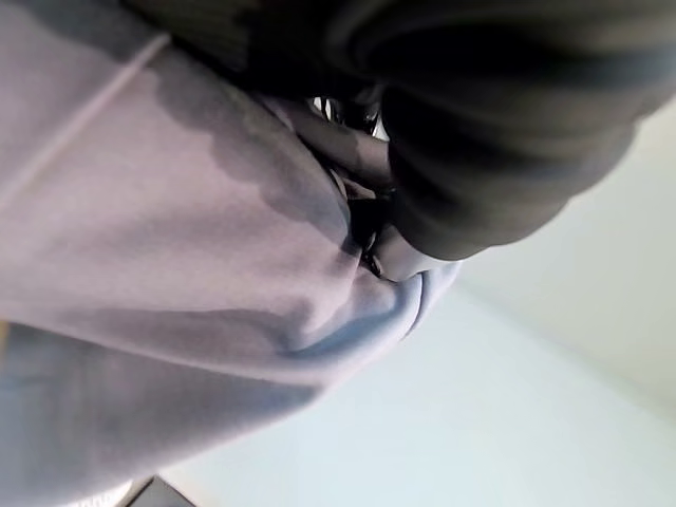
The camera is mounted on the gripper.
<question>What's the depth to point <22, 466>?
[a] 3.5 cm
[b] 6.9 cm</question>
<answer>[b]</answer>
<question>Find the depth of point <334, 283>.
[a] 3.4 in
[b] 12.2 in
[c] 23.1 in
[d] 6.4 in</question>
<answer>[a]</answer>
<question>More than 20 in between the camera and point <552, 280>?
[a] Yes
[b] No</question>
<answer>[a]</answer>
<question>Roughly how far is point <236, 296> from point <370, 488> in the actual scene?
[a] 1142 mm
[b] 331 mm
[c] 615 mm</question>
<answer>[c]</answer>
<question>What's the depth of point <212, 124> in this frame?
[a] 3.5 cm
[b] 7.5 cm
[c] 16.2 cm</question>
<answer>[b]</answer>
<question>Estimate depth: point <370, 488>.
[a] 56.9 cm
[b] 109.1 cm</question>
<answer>[a]</answer>
